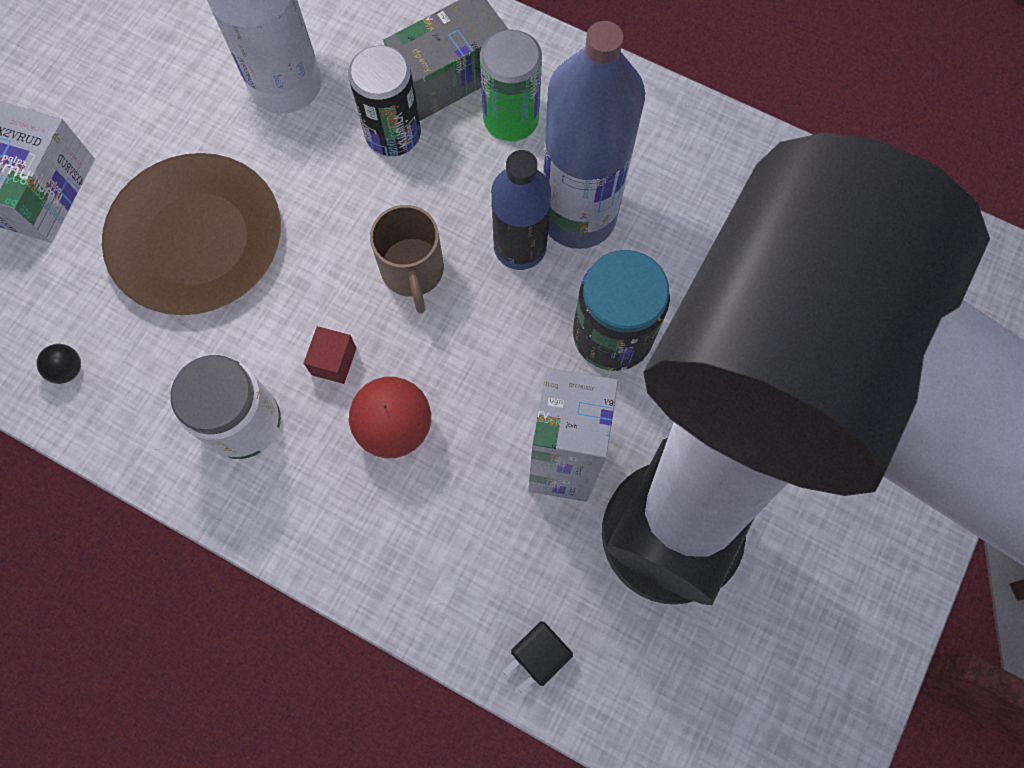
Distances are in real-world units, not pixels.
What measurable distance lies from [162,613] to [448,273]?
3.536 feet

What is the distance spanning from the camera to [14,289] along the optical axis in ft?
3.376

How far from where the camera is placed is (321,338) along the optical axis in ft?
3.177

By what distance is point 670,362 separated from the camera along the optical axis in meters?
0.374

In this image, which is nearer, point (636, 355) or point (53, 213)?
point (636, 355)

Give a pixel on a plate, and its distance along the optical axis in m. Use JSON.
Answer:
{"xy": [191, 234], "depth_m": 1.044}

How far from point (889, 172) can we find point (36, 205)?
36.28 inches

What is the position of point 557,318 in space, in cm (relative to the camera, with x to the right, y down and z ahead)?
(5.0, -7.2, 101.9)

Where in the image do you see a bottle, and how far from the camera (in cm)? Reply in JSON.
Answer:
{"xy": [591, 137], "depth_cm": 82.4}

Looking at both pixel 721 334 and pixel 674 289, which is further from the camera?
pixel 674 289

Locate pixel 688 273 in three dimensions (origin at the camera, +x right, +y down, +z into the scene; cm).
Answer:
(19.7, -12.4, 103.4)

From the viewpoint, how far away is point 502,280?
40.63 inches

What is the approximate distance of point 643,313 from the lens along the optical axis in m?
0.883

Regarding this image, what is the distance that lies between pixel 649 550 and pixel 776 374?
18.95 inches

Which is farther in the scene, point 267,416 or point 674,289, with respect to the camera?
point 674,289

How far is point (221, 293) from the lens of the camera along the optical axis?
101.3 cm

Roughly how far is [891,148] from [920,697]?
160.5 cm

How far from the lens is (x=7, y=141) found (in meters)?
0.989

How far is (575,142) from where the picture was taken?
0.839 metres
